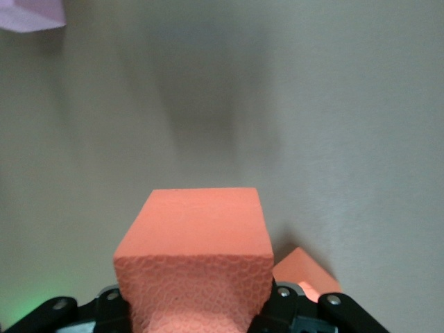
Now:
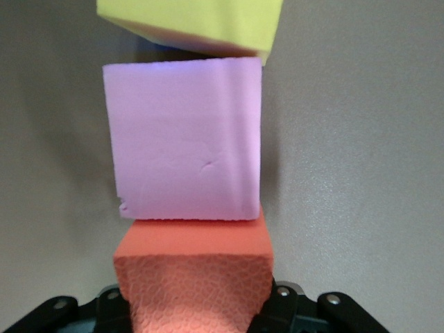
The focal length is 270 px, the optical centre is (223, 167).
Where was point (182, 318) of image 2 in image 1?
moved
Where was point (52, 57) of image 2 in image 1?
out of view
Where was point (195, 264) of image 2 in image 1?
moved
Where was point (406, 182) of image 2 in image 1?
[142, 16]
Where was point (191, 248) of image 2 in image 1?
moved
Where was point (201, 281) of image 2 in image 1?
moved
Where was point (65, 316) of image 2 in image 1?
on the gripper
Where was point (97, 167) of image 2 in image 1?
out of view
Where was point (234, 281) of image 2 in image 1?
moved
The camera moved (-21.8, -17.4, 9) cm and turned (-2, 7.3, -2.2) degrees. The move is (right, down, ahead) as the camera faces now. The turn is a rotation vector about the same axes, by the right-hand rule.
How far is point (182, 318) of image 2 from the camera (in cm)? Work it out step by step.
In image 1: it moved, so can't triangulate
Estimated depth: about 10.3 cm
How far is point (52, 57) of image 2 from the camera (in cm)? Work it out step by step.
In image 1: out of view, so can't triangulate
Estimated depth: about 15.7 cm
